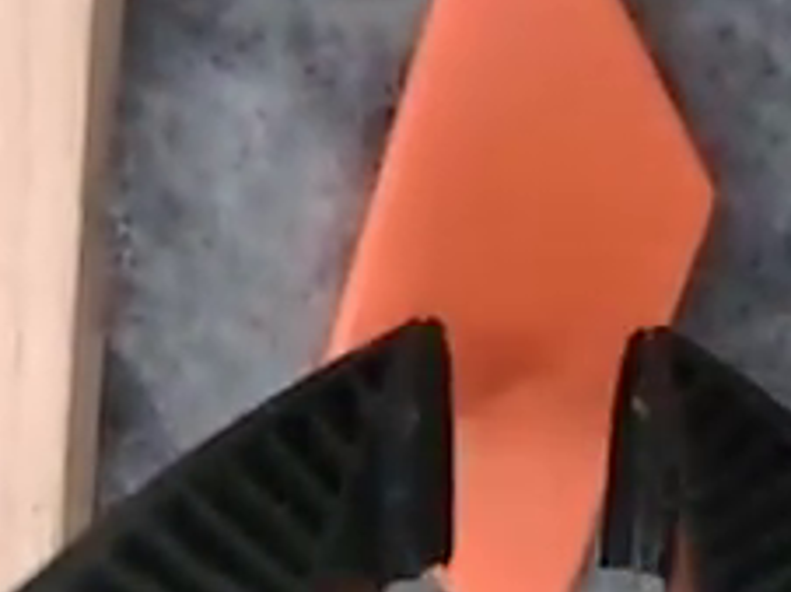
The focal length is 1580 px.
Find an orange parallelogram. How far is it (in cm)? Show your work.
Position in the image: (530, 166)
Opposite edges: (372, 200), (682, 299)
Apparent size = √((682 - 372)² + (299 - 200)²) = 325 px
True size ≈ 2.6 cm
Depth = focal length · true size / apparent size = 1580 · 2.6 / 325 = 12.6 cm
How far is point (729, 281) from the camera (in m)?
0.136
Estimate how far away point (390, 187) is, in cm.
12.8
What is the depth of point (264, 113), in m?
0.132
